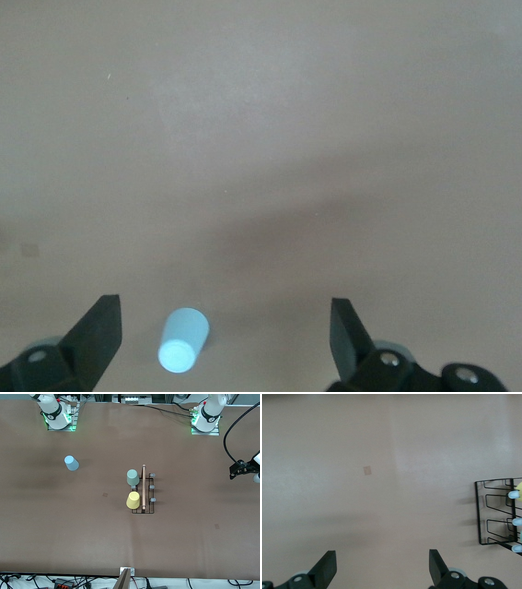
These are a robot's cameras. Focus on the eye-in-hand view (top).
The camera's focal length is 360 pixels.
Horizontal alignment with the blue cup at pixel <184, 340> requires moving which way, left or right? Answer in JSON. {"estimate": "left"}
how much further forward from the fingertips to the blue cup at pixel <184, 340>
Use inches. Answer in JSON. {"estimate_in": 13.8}
